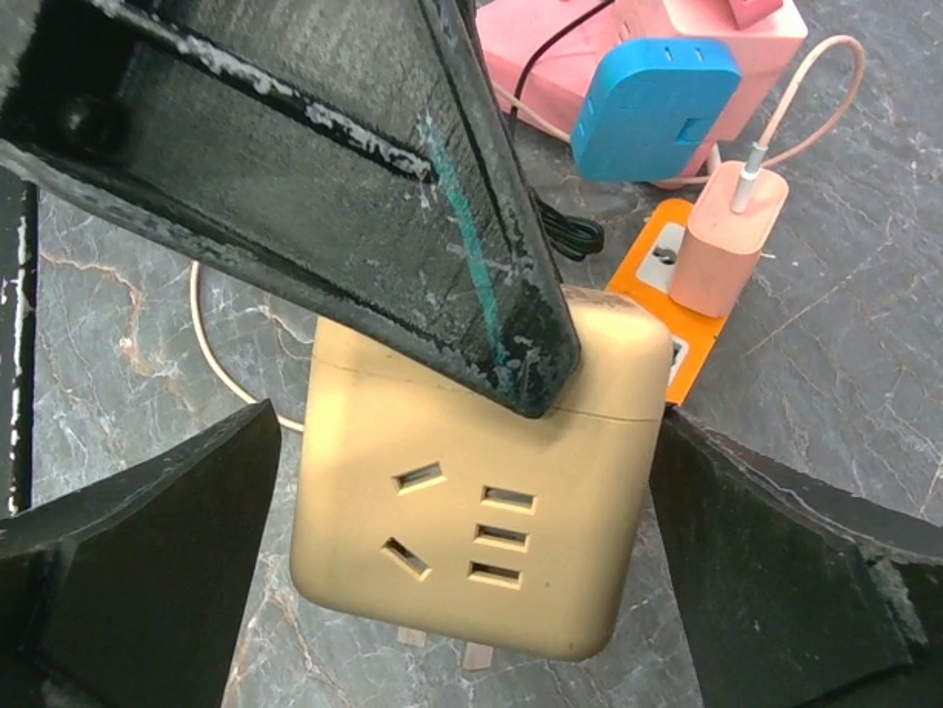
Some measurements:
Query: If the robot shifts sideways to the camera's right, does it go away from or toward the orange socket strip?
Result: toward
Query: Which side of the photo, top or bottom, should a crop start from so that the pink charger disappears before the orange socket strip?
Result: top
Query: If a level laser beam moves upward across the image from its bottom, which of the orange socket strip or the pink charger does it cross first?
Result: the orange socket strip
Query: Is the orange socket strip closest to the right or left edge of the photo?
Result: right
